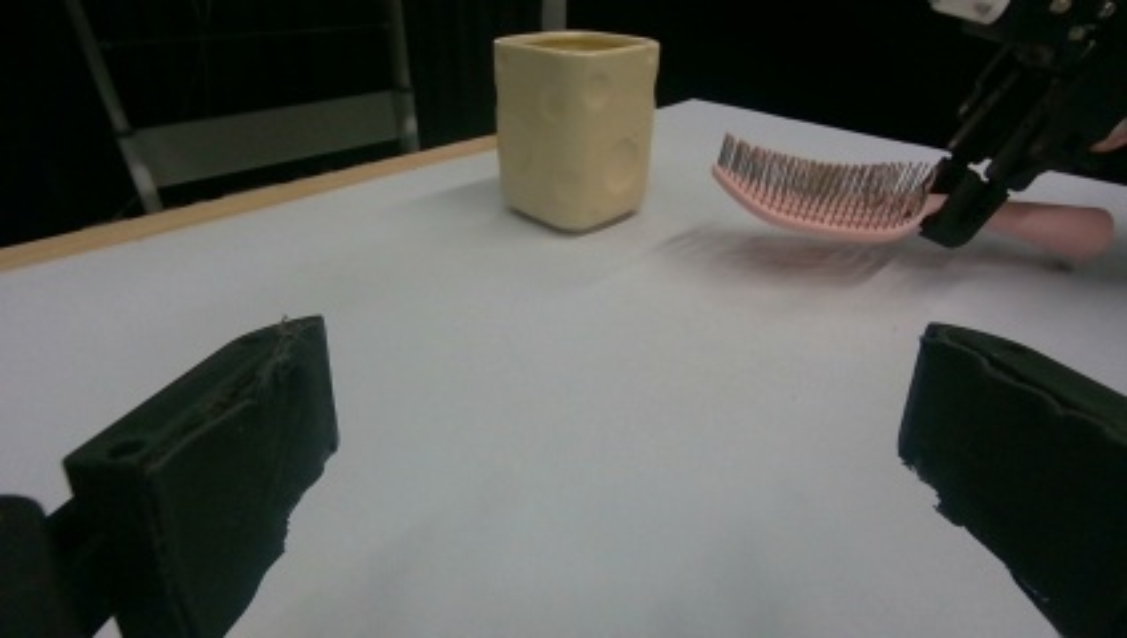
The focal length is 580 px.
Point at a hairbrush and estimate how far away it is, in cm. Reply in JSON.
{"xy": [854, 203], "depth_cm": 32.4}
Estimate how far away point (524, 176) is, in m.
0.371
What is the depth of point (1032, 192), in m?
0.454
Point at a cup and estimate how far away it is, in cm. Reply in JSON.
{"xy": [578, 75], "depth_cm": 31.7}
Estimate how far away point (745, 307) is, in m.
0.304
